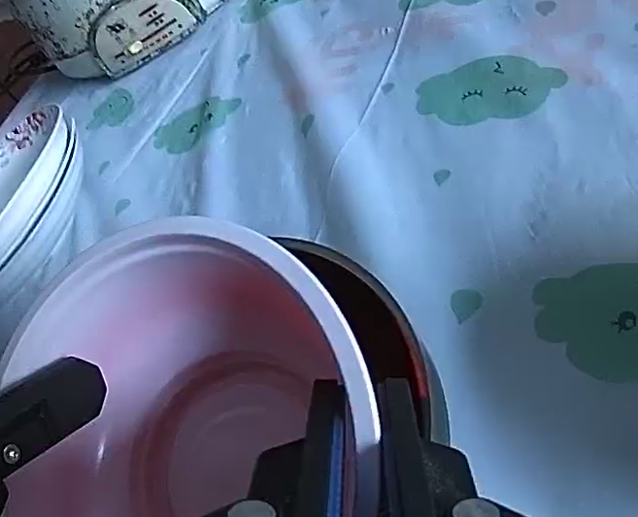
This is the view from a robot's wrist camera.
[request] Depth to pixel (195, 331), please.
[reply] Maybe 17.1 cm.
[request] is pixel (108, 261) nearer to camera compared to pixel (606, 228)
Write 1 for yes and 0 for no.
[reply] 1
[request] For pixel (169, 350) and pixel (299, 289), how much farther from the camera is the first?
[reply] by 4.8 cm
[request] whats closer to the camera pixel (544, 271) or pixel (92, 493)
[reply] It's pixel (92, 493).
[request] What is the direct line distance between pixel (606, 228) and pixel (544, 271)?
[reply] About 2.8 cm, straight-line.
